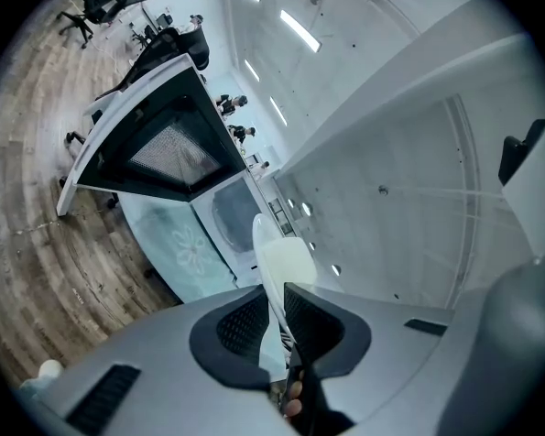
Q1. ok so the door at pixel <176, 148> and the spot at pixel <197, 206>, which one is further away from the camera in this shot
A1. spot at pixel <197, 206>

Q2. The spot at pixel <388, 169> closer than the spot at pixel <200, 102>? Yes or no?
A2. No

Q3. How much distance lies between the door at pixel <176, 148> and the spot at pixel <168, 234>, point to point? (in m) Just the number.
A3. 0.205

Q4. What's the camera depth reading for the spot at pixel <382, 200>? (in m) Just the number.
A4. 2.247

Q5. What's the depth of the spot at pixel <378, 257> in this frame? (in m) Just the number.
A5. 2.986

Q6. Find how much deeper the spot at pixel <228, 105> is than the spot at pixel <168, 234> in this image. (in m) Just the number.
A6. 1.636

